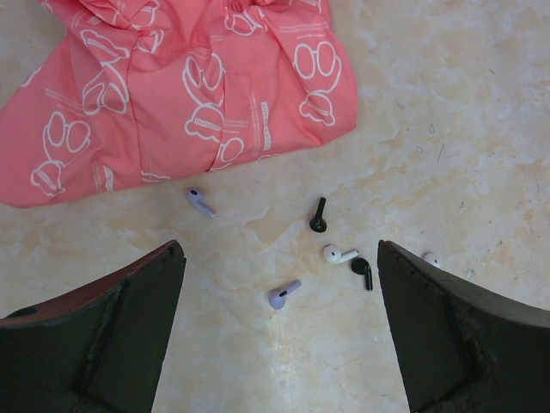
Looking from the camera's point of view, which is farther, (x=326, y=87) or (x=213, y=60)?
(x=326, y=87)

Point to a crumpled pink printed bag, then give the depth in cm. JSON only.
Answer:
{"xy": [180, 86], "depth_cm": 22.6}

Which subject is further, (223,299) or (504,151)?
(504,151)

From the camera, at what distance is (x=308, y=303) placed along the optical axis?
1.015 feet

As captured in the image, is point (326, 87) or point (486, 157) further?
point (486, 157)

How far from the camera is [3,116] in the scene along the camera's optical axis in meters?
0.25

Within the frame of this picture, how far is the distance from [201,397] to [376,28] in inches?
15.29

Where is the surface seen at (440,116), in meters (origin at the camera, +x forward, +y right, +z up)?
(0.333, 0.161, 0.090)

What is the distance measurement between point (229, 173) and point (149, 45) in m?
0.12

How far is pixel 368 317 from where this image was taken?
1.026 ft

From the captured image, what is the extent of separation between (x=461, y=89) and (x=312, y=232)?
210 mm

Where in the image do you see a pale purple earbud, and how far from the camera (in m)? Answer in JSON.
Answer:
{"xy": [284, 295], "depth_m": 0.297}

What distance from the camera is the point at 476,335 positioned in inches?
2.89

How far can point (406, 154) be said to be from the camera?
0.33 metres

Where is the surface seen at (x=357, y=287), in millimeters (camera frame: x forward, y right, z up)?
(314, 73, -76)

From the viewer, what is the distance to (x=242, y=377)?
0.30 meters

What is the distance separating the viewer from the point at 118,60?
21.8 cm

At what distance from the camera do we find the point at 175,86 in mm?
225

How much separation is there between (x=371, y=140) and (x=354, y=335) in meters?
0.18
